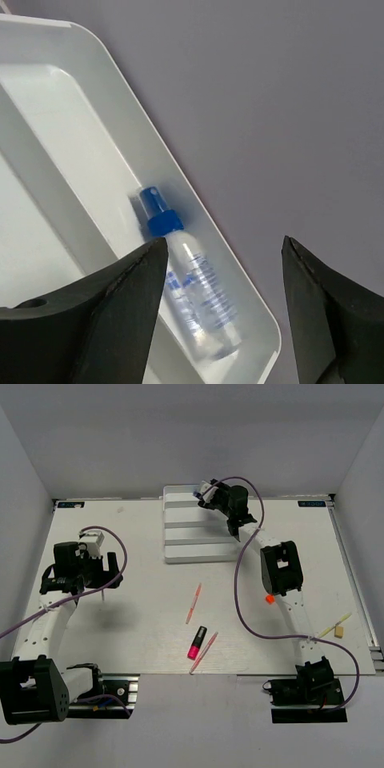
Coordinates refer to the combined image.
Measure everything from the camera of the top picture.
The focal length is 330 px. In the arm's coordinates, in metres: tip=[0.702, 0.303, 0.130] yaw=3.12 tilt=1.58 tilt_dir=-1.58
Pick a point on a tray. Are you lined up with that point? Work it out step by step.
Tray: at (42, 110)
Going straight down, the gripper lands at: (112, 304)
Error right in the picture: about -0.084 m
Error up in the picture: about 0.107 m
Picture right, in the arm's axes = (cos(yaw), sin(yaw)) = (cos(3.12), sin(3.12)) = (-1.000, 0.022)
Picture up, in the arm's axes = (-sin(yaw), cos(yaw)) = (-0.022, -1.000)
Move = error right * picture right + error up * picture up = -0.084 * (-1.000, 0.022) + 0.107 * (-0.022, -1.000) = (0.082, -0.109) m
Target = tip + move = (0.702, 0.303) + (0.082, -0.109) = (0.784, 0.194) m
Distance to move = sqrt(0.082^2 + (-0.109)^2) = 0.136 m
Lined up (within 0.02 m)? 0.136 >= 0.02, so no
